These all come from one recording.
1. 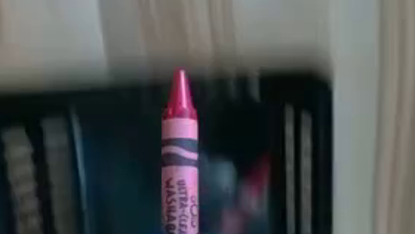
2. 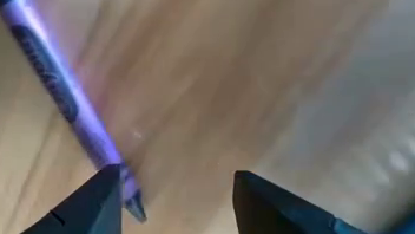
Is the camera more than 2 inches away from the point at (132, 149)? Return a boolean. true
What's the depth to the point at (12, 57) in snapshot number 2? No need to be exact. 4 inches
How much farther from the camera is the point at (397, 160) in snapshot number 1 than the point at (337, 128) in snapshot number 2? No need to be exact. 3 inches
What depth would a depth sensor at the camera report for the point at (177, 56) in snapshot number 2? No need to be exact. 4 inches
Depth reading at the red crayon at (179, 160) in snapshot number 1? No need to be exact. 4 inches
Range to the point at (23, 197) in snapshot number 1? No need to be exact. 7 inches
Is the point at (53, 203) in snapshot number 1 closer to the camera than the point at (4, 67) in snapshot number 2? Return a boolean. false
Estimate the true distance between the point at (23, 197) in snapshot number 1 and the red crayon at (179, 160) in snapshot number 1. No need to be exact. 4 inches
